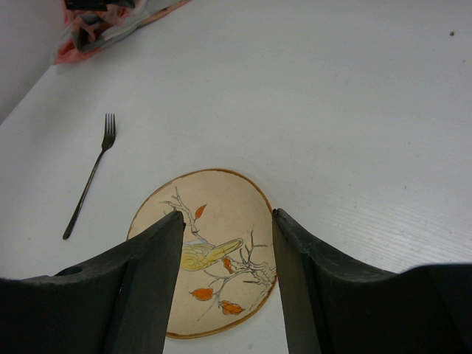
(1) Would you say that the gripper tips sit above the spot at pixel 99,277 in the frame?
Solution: yes
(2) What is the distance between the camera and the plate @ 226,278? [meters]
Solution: 0.333
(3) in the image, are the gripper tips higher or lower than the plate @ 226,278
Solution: higher
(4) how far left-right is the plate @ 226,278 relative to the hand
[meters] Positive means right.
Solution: -0.007
